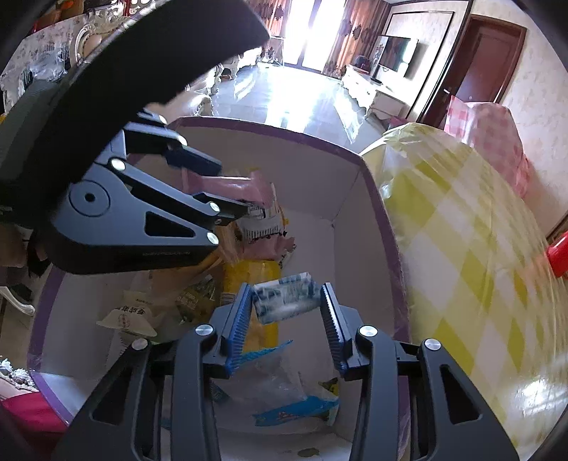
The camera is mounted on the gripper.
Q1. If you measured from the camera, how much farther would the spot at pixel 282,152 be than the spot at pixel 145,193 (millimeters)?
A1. 172 mm

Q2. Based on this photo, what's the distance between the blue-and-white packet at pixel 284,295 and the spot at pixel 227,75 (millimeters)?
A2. 3433 mm

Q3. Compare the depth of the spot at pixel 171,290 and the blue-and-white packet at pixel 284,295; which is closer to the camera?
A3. The blue-and-white packet at pixel 284,295

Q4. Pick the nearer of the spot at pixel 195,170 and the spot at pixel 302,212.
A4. The spot at pixel 195,170

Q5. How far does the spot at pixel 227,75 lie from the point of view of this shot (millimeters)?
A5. 2461 mm

